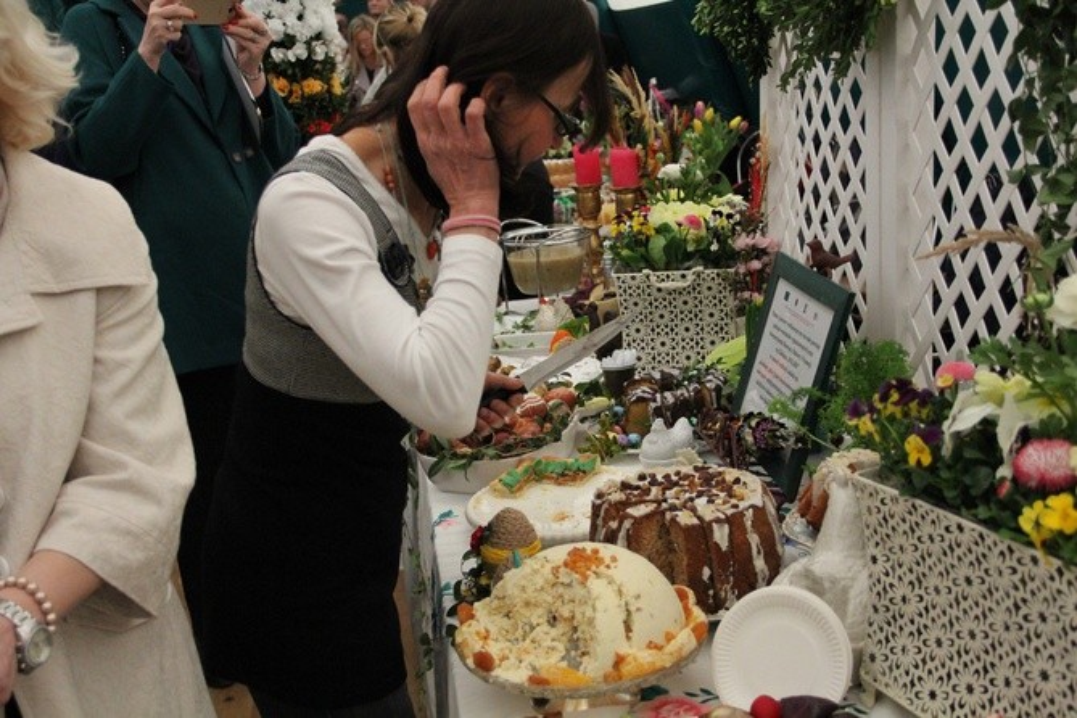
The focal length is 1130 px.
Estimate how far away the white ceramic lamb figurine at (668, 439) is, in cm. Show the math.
Endpoints: (638, 458), (698, 458)
Actual size ≈ 8.6 cm
Size in pixels = 698 − 638 = 60 px
Distance from the camera = focal length × actual size / size in pixels = 1130 × 8.6 / 60 = 162.0 cm
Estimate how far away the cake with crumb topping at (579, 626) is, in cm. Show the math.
Endpoints: (453, 639), (695, 596)
Actual size ≈ 23.4 cm
Size in pixels = √((695 − 453)² + (639 − 596)²) = 246 px
Distance from the camera = focal length × actual size / size in pixels = 1130 × 23.4 / 246 = 107.5 cm
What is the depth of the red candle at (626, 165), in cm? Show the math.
Endpoints: (624, 146), (624, 189)
Actual size ≈ 9.9 cm
Size in pixels = 189 − 146 = 43 px
Distance from the camera = focal length × actual size / size in pixels = 1130 × 9.9 / 43 = 260.2 cm
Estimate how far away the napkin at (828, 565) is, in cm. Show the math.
Endpoints: (852, 481), (852, 682)
Actual size ≈ 19.4 cm
Size in pixels = 682 − 481 = 201 px
Distance from the camera = focal length × actual size / size in pixels = 1130 × 19.4 / 201 = 109.1 cm
